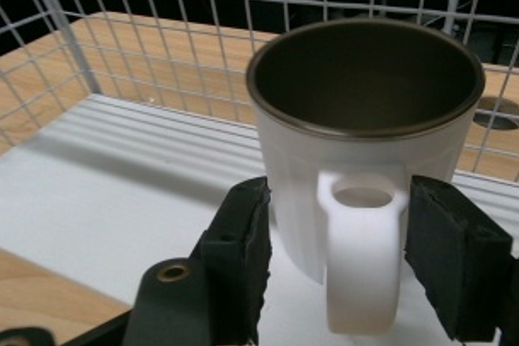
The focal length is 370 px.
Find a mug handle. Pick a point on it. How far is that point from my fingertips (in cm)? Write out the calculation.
Where the fingertips would meet: pixel (338, 200), depth ≈ 11.2 cm
Mug handle: pixel (361, 271), depth ≈ 9.7 cm
Forward = object depth - fingertip depth = 9.7 - 11.2 = -1.5 cm
Right of the fingertips ≈ 0.5 cm
Down from the fingertips ≈ 1.8 cm
Total distance = sqrt(forward^2 + right^2 + down^2) = sqrt((-1.5)^2 + 0.5^2 + 1.8^2) = 2.4 cm
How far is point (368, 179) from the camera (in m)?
0.114
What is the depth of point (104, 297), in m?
0.206
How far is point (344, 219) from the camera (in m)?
0.103
